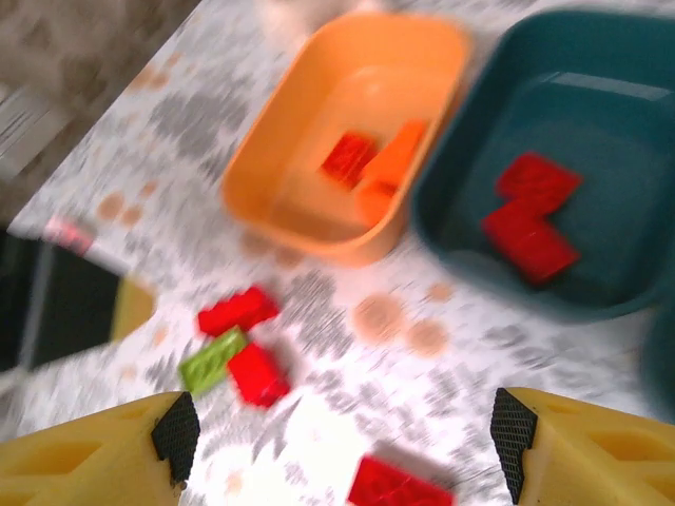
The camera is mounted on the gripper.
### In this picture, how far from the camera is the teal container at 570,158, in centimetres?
33.8

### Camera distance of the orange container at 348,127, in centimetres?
42.5

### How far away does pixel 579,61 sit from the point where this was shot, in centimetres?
35.0

